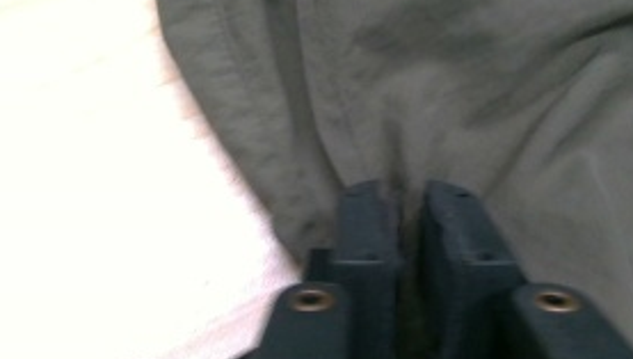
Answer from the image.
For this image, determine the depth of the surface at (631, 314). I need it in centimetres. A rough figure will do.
9 cm
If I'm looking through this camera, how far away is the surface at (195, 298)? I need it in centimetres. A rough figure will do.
11 cm
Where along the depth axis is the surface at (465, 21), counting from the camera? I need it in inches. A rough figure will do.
5 in
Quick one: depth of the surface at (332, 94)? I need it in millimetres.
119 mm
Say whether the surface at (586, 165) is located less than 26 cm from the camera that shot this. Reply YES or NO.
YES
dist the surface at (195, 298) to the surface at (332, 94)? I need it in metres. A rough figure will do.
0.06 m
